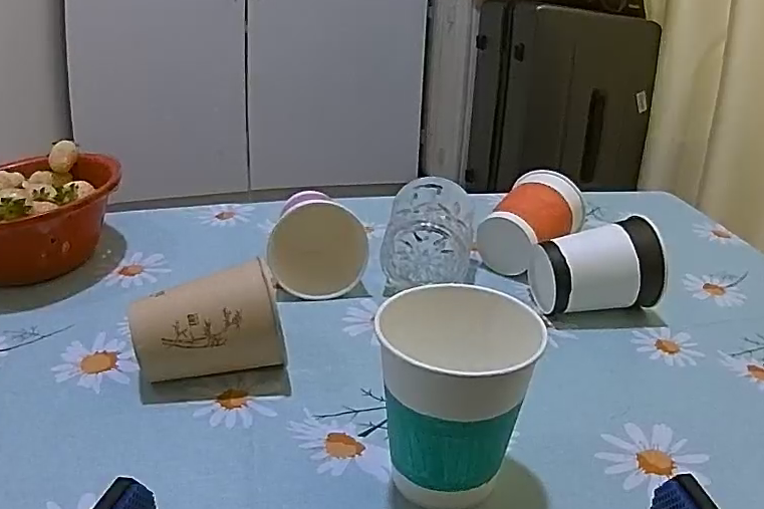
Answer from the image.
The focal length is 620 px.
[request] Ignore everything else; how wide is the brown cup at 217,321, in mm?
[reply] 56mm
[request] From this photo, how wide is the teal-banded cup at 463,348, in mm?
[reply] 61mm
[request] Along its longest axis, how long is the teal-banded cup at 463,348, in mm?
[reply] 106mm
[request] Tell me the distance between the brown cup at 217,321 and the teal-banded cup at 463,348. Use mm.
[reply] 141mm
